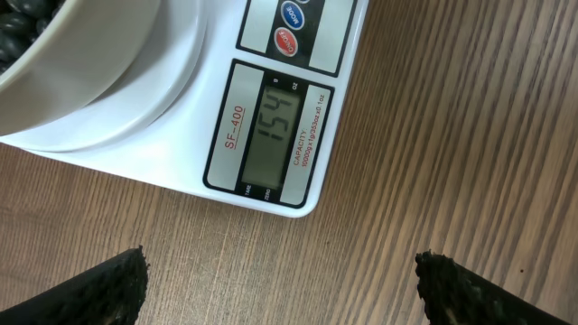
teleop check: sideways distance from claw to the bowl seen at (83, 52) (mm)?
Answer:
Left by 56 mm.
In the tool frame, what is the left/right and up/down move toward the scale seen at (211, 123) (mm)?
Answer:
Left by 39 mm, then up by 24 mm.
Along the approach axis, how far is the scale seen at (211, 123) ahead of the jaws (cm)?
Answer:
Approximately 7.3 cm.
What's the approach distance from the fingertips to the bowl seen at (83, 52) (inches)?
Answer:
Approximately 0.6 in.
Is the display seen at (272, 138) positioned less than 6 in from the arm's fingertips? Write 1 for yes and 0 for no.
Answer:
1
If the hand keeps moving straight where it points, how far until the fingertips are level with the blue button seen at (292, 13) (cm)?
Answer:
Approximately 10.0 cm.
